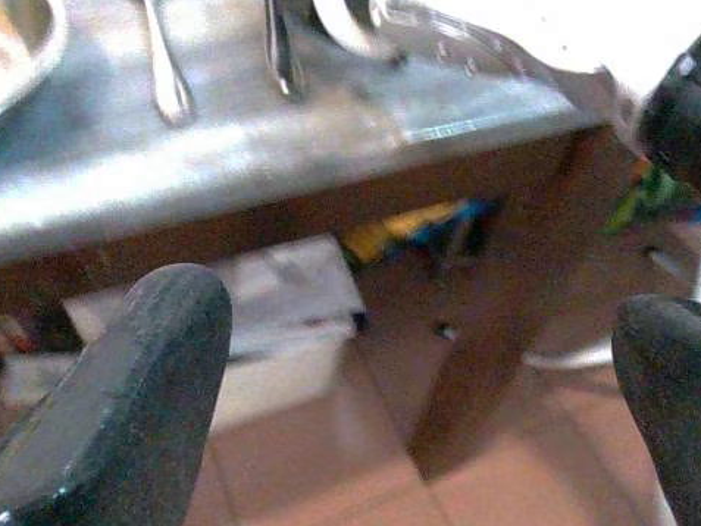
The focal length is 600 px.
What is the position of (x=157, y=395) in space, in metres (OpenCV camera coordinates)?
(-0.022, 0.015, 0.070)

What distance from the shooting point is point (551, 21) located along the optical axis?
0.158 m

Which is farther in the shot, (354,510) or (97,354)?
(354,510)

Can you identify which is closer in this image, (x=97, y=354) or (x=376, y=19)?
(x=97, y=354)

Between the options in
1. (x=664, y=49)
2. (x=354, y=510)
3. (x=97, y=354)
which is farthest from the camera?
(x=354, y=510)

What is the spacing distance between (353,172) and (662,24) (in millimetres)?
159

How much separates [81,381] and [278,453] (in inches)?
34.12

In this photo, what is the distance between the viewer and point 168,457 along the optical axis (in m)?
0.074

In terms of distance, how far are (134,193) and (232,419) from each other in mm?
723

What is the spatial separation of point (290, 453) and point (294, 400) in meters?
0.082

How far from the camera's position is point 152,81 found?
10.92 inches

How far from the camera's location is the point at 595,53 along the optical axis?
15.1cm

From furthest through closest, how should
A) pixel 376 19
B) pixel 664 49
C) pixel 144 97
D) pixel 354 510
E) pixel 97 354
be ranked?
1. pixel 354 510
2. pixel 144 97
3. pixel 376 19
4. pixel 664 49
5. pixel 97 354

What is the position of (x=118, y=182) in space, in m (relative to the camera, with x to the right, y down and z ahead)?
(-0.090, -0.031, 0.239)

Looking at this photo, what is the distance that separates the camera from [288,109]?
10.88 inches

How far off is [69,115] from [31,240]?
5.6 centimetres

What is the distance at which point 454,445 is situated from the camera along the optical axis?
80.5 centimetres

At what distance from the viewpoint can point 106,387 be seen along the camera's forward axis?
0.066 metres

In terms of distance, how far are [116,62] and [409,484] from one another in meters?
0.758

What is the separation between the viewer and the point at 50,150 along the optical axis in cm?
24.3

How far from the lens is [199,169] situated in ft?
0.817

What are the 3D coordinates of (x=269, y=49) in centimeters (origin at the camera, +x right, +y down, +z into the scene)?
(-4.0, -10.8, 30.4)

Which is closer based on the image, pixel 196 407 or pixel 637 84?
pixel 196 407
